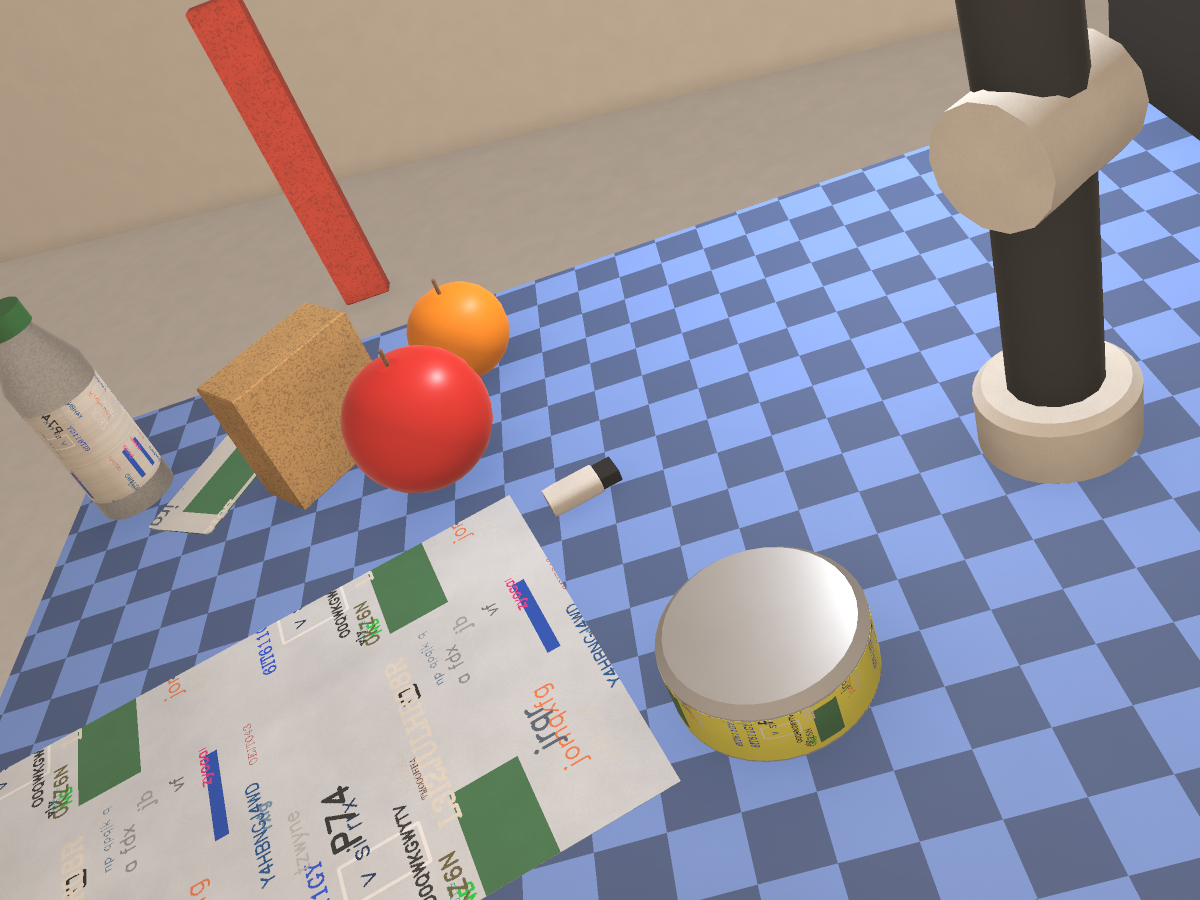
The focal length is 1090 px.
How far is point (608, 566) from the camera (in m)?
0.522
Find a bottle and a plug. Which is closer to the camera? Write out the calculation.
Bottle: pixel (78, 417), depth ≈ 64.7 cm
Plug: pixel (581, 486), depth ≈ 55.6 cm
Comparison: 55.6 < 64.7
Closer: plug
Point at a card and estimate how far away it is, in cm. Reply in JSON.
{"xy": [207, 493], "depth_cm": 68.2}
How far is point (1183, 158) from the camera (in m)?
0.620
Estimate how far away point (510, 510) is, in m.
0.577
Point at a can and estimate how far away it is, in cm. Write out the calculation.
Position in the image: (769, 653)
Edges: (670, 695), (870, 612)
Span in the image = sqrt((870 - 670)^2 + (695 - 612)^2) = 217 px
Actual span ≈ 8.1 cm
Distance = focal length * actual span / span in the image = 1090 * 8.1 / 217 = 40.7 cm
